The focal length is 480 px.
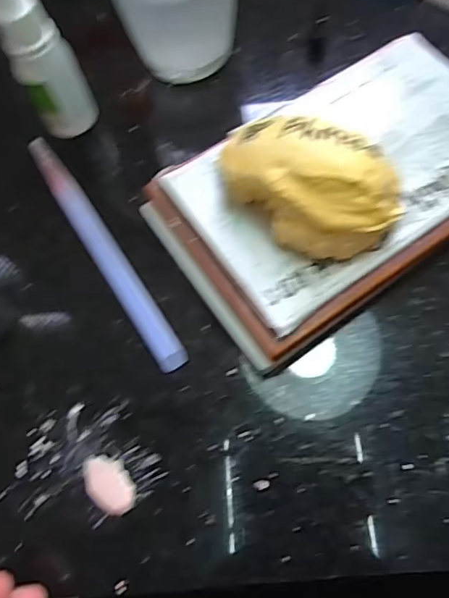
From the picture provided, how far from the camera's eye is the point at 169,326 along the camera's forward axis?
0.675ft

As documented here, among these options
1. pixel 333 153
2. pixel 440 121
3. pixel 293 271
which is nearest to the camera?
pixel 333 153

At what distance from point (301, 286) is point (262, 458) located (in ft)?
0.224

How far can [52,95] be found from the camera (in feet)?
0.731

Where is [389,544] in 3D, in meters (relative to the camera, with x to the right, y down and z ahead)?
(0.059, 0.088, 0.171)

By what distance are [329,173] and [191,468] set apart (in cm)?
12.1

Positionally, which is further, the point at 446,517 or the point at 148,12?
the point at 148,12

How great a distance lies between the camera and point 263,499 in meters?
0.180

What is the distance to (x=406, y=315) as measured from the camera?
0.201 metres

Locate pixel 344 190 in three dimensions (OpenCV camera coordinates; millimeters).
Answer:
(41, -38, 164)

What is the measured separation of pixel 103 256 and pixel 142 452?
0.286 ft

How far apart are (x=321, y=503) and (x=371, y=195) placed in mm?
114

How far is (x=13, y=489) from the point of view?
0.189 m

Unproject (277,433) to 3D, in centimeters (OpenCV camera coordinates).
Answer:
(2.1, 5.3, 18.9)

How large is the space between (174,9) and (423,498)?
0.236 metres

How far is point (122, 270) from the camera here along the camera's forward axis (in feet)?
0.710

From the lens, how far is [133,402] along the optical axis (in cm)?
19.8

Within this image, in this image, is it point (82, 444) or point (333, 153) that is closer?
point (333, 153)

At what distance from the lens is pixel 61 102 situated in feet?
0.747

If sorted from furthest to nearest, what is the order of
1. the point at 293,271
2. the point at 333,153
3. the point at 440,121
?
the point at 440,121 → the point at 293,271 → the point at 333,153

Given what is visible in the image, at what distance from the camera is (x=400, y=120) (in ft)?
0.689

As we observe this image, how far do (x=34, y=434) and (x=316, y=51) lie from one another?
0.777 feet

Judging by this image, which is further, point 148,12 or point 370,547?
point 148,12
